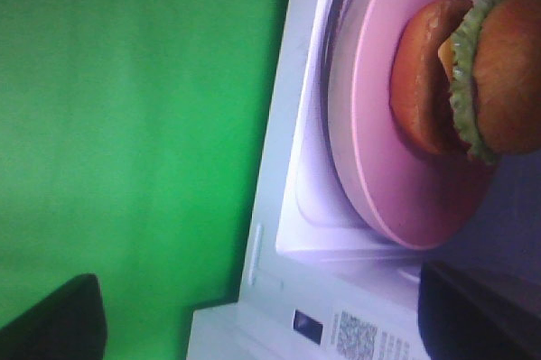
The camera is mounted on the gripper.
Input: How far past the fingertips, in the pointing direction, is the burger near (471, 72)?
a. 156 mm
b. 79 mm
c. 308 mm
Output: a
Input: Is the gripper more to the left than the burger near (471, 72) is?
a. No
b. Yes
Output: b
